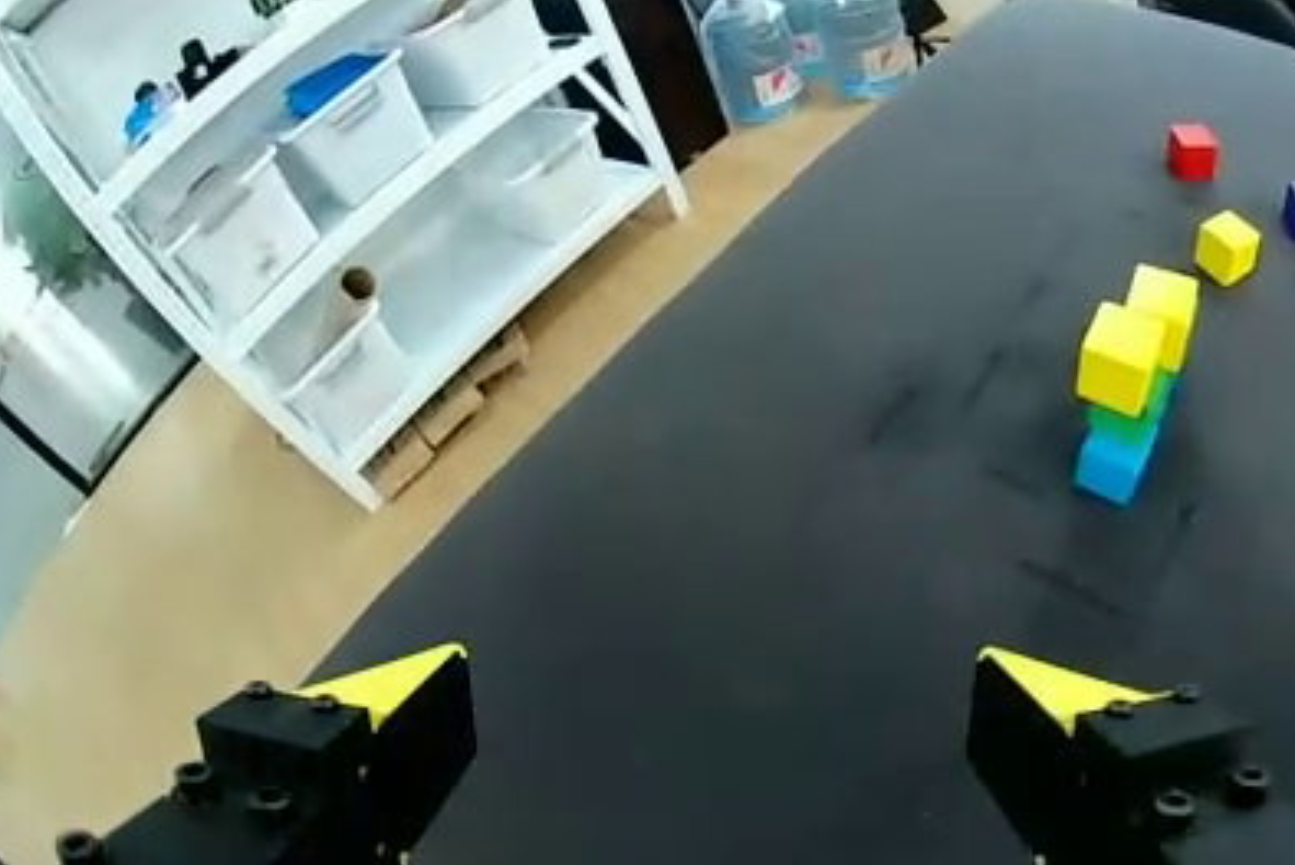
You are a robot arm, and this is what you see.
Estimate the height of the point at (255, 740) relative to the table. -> 24.1 cm
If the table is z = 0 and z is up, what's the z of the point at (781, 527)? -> 0.0 cm
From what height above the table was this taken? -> 29.5 cm
